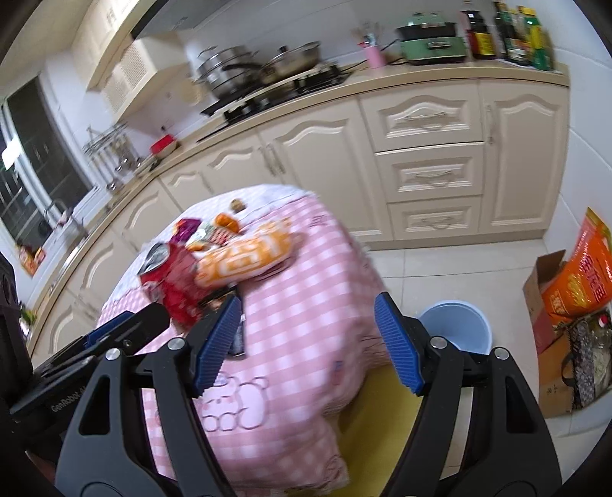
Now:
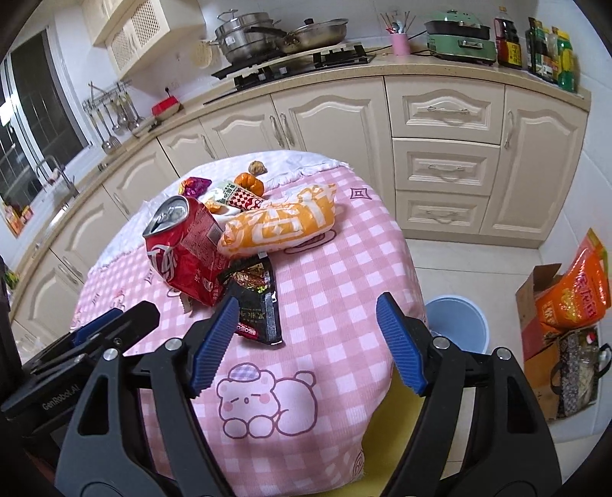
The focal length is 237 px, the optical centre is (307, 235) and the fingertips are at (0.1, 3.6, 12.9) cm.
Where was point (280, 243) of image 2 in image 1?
[243, 274]
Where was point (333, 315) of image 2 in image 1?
[285, 331]
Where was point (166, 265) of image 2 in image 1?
[154, 298]
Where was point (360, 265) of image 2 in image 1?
[311, 287]
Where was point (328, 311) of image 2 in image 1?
[281, 327]
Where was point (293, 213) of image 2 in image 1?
[252, 247]
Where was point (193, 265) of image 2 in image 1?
[180, 296]
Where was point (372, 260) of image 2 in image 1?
[321, 281]
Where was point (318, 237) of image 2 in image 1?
[279, 265]
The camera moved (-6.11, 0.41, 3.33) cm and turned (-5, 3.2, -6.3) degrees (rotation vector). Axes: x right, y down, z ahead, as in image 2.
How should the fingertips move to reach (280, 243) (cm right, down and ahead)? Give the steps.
In image 1: (243, 274)
Lens distortion: small
Without the rotation = (243, 274) rotated by (5, -3.2, 6.3) degrees = (226, 246)
Parallax in x = 226 - 280 = -54 px
Pixels from centre = 226 - 307 = -81 px
Depth = (focal length × move right - pixels from centre × move ahead) / parallax = (237 × (-6.11) - (-81) × 3.33) / (-54) = (-1448.07 - (-269.73)) / (-54) = -1178.34 / (-54) = 21.8 cm
Right of the camera = (x - centre x) × depth / focal length = (280 - 307) × 21.8 / 237 = -2.5 cm
Down from the camera = (y - centre y) × depth / focal length = (243 - 235) × 21.8 / 237 = 0.7 cm
From the fingertips = (right, down, depth) - fingertips = (-2.5, 0.7, 21.8) - (0.1, 3.6, 12.9) = (-2.6, -2.9, 8.9) cm
Would closing now pinch that exact spot? no
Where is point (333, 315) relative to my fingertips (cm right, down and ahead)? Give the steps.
In image 1: (285, 331)
Lens distortion: small
Without the rotation = (285, 331) rotated by (5, -3.2, 6.3) degrees = (263, 305)
Parallax in x = 263 - 333 = -70 px
Pixels from centre = 263 - 307 = -44 px
Depth = (focal length × move right - pixels from centre × move ahead) / parallax = (237 × (-6.11) - (-44) × 3.33) / (-70) = (-1448.07 - (-146.52)) / (-70) = -1301.55 / (-70) = 18.6 cm
Right of the camera ≈ 2.1 cm
Down from the camera ≈ 6.6 cm
From the fingertips = (right, down, depth) - fingertips = (2.1, 6.6, 18.6) - (0.1, 3.6, 12.9) = (2.0, 3.0, 5.7) cm
Would closing now pinch that exact spot? no
